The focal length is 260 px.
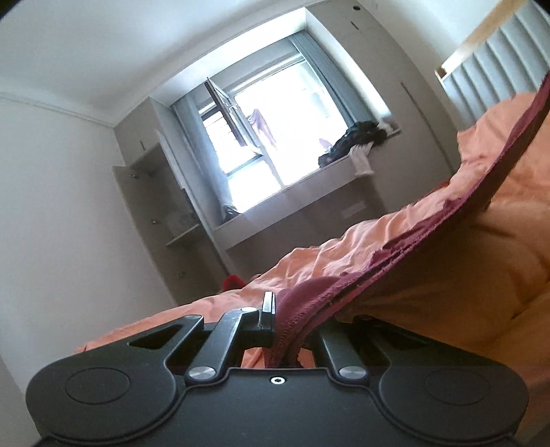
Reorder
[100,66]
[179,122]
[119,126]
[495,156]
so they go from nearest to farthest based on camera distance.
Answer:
[495,156] < [100,66] < [119,126] < [179,122]

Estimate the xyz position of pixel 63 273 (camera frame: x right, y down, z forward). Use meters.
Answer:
(-1.363, 0.221, 1.174)

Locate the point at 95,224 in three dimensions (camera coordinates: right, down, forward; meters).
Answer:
(-1.418, -0.111, 1.605)

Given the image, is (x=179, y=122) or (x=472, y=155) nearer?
(x=472, y=155)

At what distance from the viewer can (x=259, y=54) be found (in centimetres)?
246.3

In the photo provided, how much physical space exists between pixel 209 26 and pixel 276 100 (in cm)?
126.9

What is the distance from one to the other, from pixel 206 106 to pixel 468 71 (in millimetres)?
2653

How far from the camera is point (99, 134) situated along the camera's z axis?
1947 mm

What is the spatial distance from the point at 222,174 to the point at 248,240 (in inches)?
29.01

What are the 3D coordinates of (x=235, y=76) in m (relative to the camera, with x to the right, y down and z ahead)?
(-0.529, -1.894, 2.547)

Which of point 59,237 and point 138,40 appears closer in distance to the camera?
point 59,237

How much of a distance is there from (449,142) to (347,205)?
4.030ft

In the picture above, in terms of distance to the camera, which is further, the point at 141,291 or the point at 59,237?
the point at 141,291

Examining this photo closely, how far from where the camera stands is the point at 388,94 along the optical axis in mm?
1872

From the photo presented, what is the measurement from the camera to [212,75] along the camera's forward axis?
2432 mm

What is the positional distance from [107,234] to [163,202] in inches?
37.18

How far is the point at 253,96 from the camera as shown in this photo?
283.3 cm

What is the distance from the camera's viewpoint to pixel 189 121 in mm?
2544

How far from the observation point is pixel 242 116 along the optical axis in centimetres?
270.2

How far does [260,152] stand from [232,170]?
37.8cm

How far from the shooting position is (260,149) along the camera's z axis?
269.6cm

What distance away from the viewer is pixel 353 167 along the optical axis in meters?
1.999

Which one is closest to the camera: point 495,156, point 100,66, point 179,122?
point 495,156
